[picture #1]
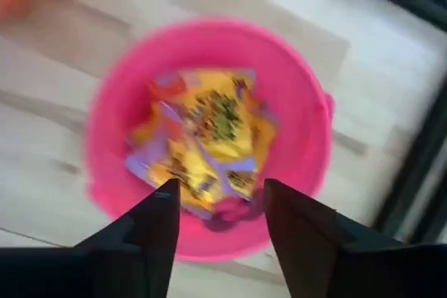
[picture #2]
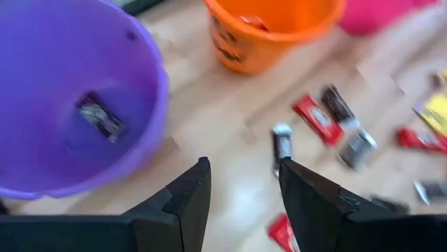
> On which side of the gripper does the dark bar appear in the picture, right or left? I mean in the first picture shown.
right
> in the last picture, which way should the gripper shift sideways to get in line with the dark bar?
left
